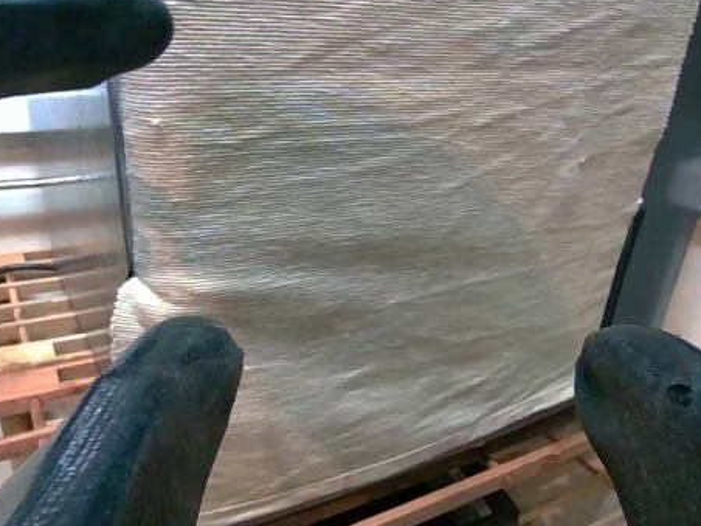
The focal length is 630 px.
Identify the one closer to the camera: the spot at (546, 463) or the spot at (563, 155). Weighing the spot at (546, 463) against the spot at (563, 155) for camera distance, the nearer is the spot at (563, 155).
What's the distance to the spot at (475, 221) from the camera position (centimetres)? From the lens, the spot at (475, 221) is about 33.1 cm away.
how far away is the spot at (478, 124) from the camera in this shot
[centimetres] The photo places the spot at (478, 124) at a depth of 30.6 cm.
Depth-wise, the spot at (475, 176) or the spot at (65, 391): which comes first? Of the spot at (475, 176) and the spot at (65, 391), nearest the camera position is the spot at (475, 176).
